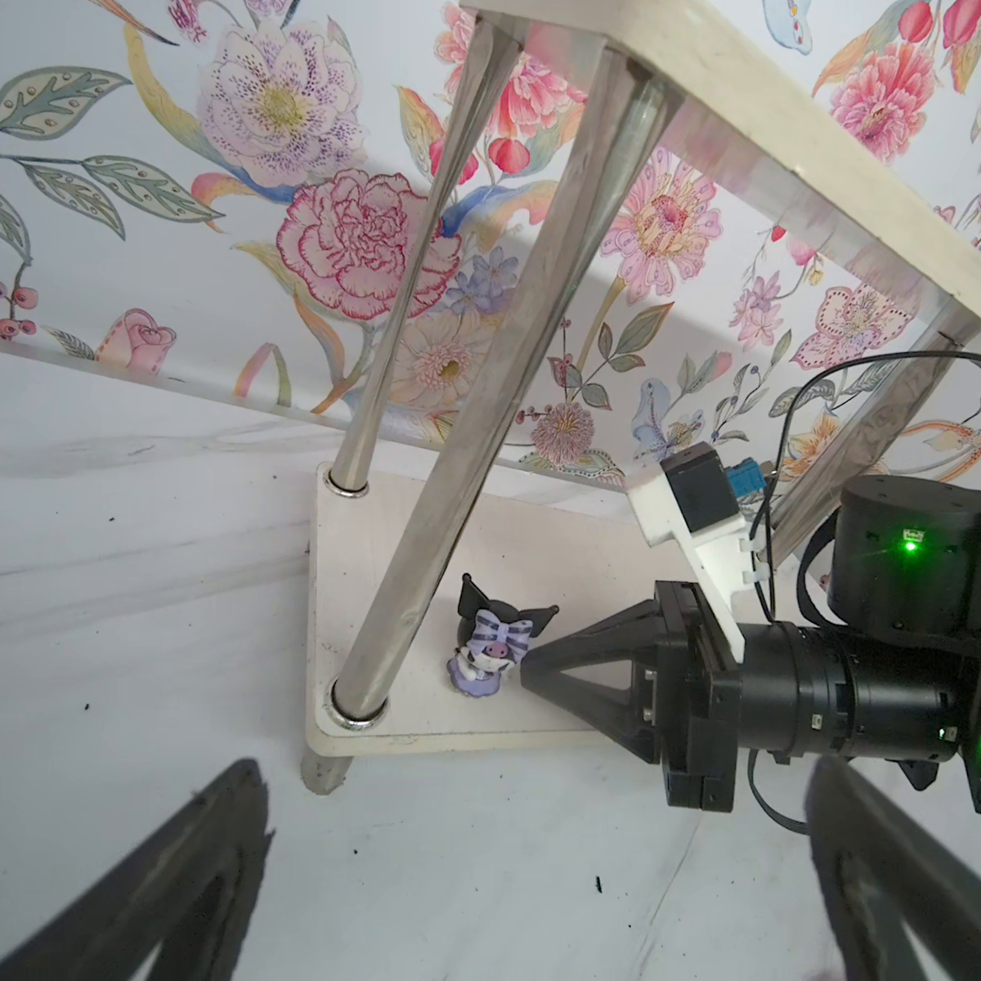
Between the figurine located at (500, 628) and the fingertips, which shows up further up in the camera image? the figurine located at (500, 628)
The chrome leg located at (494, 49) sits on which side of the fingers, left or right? left
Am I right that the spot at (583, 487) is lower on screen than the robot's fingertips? no
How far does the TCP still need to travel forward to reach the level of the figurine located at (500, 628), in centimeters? 15.6 centimeters
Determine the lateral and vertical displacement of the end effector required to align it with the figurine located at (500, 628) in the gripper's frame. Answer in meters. 0.017 meters to the left, 0.101 meters down
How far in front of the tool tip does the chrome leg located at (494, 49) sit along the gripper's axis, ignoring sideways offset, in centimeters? 24.4 centimeters
